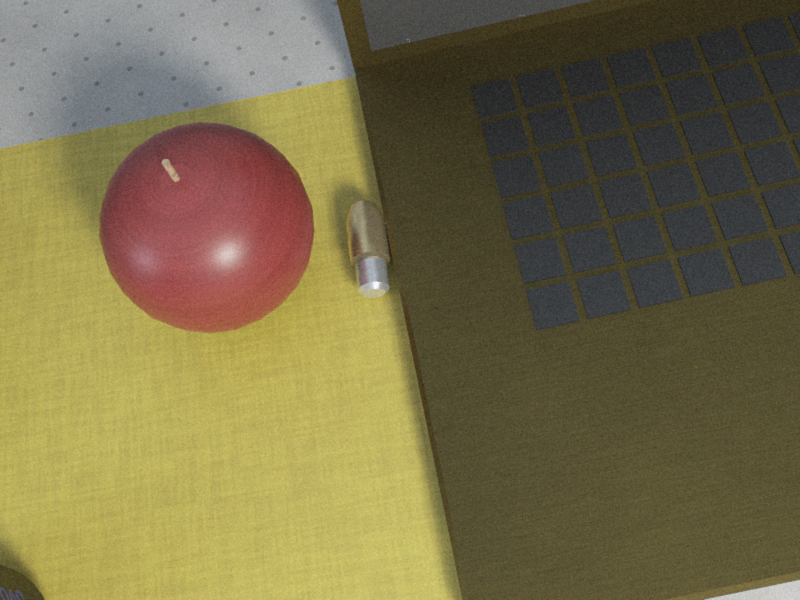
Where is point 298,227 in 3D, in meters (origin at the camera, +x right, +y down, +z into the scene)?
(-0.036, -0.026, 0.314)

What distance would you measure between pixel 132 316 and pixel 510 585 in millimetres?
182

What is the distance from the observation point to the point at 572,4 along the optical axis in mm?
370

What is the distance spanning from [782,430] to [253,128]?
0.800 feet

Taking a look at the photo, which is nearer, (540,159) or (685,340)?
(685,340)

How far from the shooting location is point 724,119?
1.148 feet

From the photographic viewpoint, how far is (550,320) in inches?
12.76

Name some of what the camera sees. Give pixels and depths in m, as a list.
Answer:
- plug (368,248): 0.341 m

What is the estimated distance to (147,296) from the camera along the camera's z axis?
305 millimetres

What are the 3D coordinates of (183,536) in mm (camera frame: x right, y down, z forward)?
(-78, 86, 321)

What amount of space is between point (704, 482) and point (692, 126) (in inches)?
5.52

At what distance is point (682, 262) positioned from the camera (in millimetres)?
327

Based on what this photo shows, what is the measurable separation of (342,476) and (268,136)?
15.4 centimetres

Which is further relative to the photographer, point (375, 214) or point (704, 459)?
point (375, 214)

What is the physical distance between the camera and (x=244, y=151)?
306mm

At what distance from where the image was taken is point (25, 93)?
1.352 feet

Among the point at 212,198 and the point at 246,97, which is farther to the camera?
the point at 246,97

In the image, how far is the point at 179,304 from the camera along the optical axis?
30.3 cm
